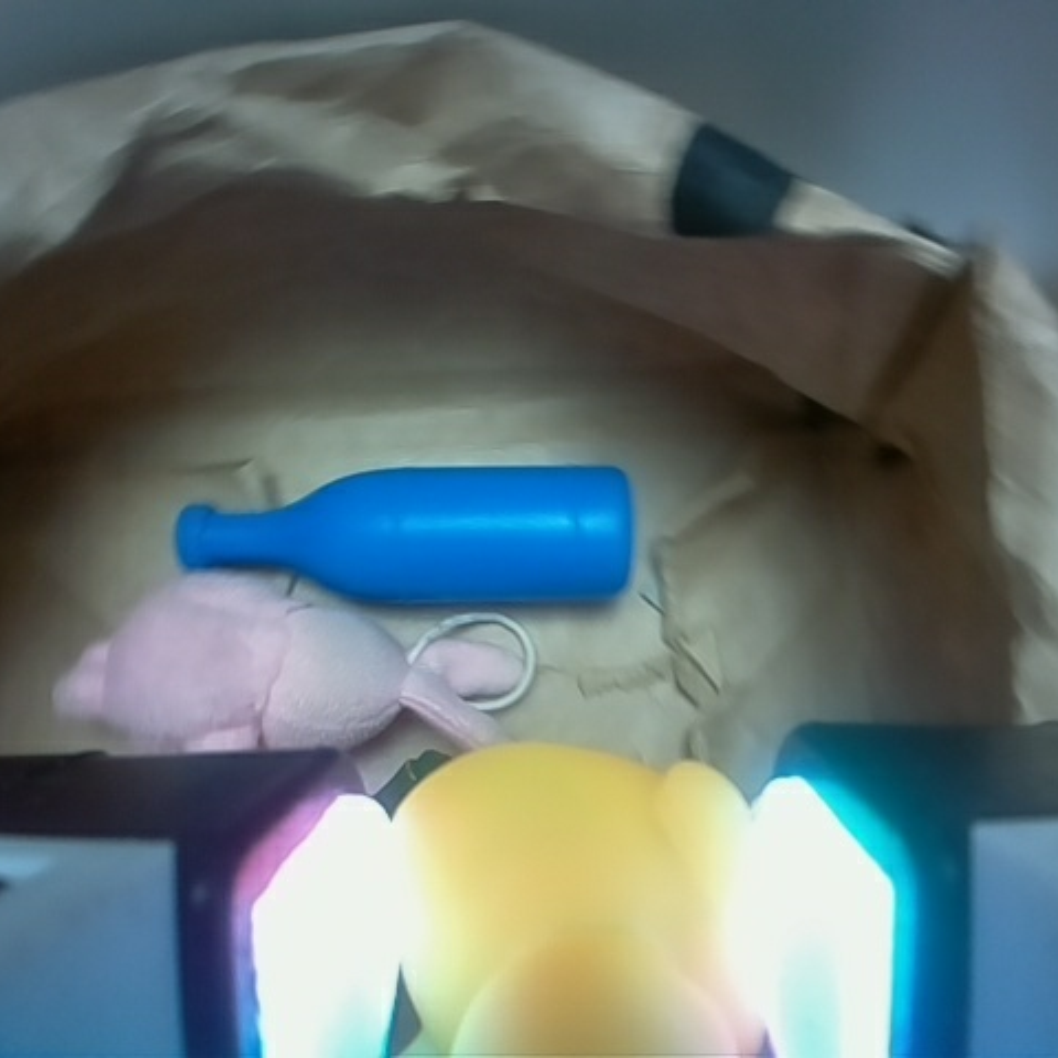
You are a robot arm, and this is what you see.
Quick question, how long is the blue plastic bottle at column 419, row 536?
around 11.2 centimetres

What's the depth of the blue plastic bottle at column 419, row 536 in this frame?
around 17.1 centimetres

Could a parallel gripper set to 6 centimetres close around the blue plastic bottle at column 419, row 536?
yes

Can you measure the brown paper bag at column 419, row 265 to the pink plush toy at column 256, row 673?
around 10.2 centimetres

